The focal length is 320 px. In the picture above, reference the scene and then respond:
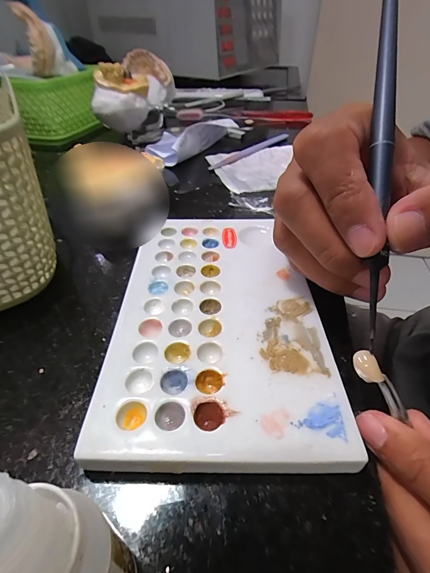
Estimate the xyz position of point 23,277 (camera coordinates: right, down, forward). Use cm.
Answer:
(-9.3, -0.4, 15.6)

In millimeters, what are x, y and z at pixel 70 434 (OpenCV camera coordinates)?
(-53, 55, 118)

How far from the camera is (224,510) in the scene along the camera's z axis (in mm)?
100

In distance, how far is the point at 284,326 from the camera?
0.473ft

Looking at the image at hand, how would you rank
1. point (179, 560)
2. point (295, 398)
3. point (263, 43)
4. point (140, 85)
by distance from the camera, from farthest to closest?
point (263, 43) → point (140, 85) → point (295, 398) → point (179, 560)

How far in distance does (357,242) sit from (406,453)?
0.229 feet

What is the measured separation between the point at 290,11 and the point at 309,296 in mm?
1059

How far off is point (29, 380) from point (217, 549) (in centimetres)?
9.7

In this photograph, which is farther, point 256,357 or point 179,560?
point 256,357

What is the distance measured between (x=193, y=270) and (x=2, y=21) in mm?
447

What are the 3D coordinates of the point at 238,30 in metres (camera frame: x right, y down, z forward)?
(0.052, -0.564, 0.704)

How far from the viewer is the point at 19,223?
14.2 cm

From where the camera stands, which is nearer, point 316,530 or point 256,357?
point 316,530

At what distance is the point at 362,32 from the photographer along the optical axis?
46.02 inches

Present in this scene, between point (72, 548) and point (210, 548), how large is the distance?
5.6 cm

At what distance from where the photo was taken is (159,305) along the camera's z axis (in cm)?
15.7

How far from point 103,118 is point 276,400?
33.7 centimetres

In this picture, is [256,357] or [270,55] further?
[270,55]

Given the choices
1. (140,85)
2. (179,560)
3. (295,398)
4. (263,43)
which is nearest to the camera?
(179,560)

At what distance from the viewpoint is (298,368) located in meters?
0.127

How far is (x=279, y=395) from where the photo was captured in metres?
0.118

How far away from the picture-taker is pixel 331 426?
0.108 metres

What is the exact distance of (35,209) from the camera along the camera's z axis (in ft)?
0.491
